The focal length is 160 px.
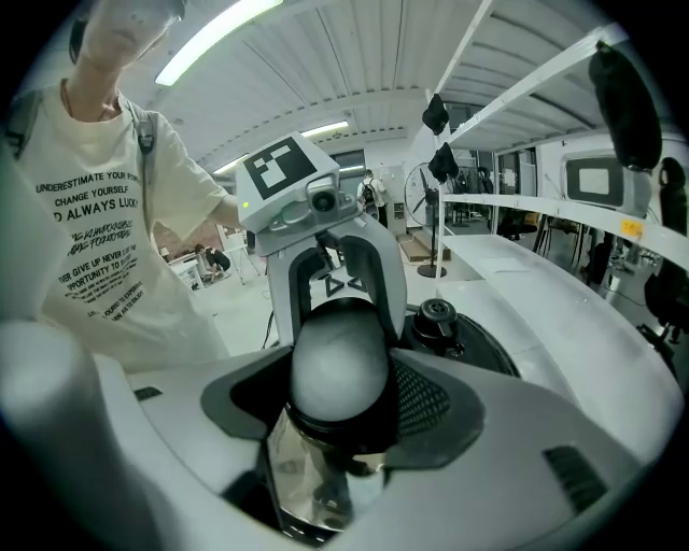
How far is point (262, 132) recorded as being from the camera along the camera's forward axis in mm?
2455

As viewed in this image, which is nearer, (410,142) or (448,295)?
(448,295)

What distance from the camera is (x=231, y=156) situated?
9.437 feet

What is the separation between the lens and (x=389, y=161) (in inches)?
144.81

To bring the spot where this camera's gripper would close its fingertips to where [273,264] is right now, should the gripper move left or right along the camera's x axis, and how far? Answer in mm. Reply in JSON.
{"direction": "left", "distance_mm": 52}

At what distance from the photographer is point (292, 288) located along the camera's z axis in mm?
128

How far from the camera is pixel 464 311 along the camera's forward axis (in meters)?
1.135

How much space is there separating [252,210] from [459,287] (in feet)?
6.017

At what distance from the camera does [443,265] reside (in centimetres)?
233.5

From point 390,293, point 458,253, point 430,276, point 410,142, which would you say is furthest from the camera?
point 410,142

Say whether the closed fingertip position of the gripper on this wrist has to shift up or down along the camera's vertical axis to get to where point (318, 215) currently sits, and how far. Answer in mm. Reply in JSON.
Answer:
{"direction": "up", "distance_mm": 100}

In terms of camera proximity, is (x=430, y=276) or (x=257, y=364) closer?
(x=257, y=364)

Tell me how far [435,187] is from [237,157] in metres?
4.129

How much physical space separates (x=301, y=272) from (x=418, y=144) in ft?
15.744

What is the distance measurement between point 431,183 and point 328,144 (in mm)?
3457

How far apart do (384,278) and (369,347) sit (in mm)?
54

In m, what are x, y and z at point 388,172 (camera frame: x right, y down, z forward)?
(1.129, -2.433, 3.564)

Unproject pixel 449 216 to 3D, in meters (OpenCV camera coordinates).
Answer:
(2.866, -1.466, 3.772)

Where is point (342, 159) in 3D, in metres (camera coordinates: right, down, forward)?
(0.022, -3.135, 4.038)

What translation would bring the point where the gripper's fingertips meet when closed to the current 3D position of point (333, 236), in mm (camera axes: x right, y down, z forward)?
(-1, -84, 33)

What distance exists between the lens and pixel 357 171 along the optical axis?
4.071 m

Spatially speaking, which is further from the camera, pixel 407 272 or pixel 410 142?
pixel 410 142

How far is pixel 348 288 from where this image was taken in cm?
209.1

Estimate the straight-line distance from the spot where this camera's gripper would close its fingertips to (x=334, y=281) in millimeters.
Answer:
2103

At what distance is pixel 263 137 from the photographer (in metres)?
2.561

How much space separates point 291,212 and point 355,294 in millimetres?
1849

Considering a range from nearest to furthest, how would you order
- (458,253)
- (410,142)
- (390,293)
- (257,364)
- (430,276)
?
1. (257,364)
2. (390,293)
3. (458,253)
4. (430,276)
5. (410,142)
